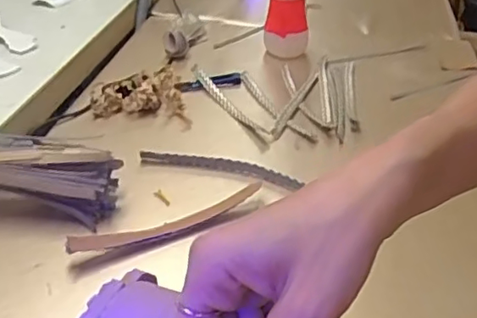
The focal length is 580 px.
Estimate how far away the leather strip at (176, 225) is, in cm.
53.2
